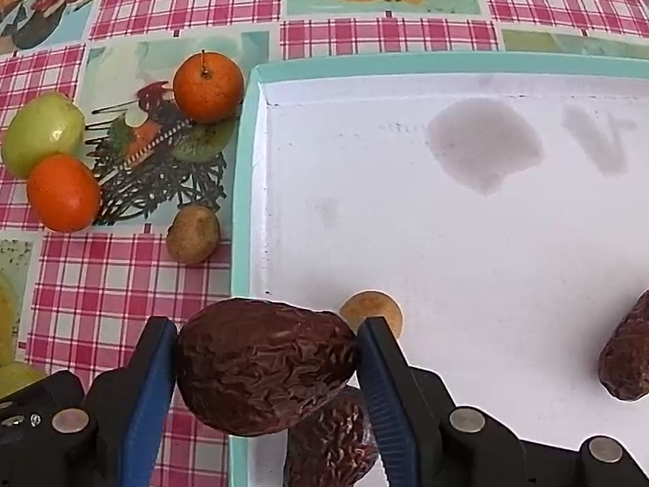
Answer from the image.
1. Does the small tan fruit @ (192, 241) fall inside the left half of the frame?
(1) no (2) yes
(2) yes
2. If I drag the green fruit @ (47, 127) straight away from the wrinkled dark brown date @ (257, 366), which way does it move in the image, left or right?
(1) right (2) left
(2) left
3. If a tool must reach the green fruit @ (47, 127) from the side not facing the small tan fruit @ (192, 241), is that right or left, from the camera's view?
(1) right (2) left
(2) left
